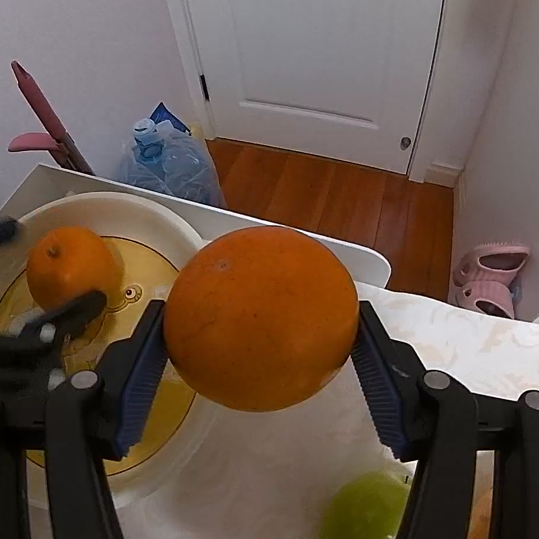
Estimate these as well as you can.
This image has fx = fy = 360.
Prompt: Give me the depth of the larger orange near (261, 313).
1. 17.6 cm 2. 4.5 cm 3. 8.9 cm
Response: 3. 8.9 cm

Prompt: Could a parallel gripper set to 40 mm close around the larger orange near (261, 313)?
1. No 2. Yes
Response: 1. No

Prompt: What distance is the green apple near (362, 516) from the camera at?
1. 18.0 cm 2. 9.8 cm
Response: 2. 9.8 cm

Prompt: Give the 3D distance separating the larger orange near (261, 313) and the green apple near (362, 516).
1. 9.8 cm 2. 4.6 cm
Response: 1. 9.8 cm

